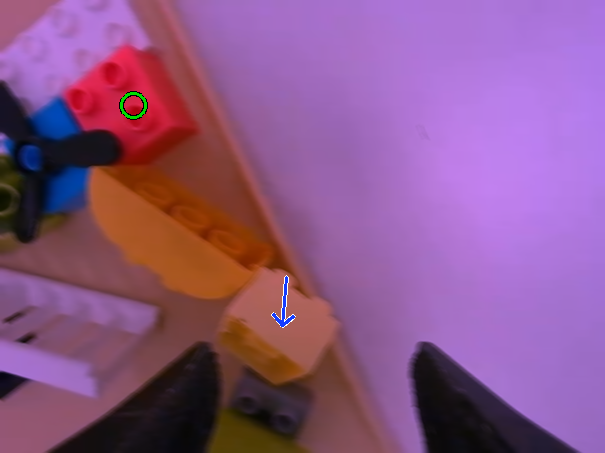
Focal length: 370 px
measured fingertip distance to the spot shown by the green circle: 0.101 meters
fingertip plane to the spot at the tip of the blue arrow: 0.022 meters
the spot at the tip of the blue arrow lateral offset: left 0.010 meters
